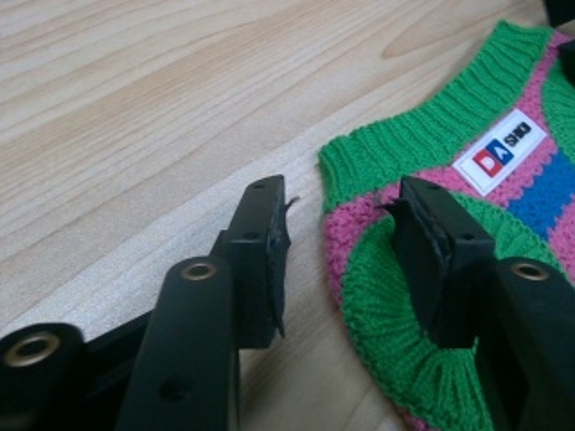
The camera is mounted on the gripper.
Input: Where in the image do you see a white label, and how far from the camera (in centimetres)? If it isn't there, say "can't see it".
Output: <498, 151>, 12.2 cm
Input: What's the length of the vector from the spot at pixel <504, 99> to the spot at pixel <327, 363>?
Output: 10.8 cm.
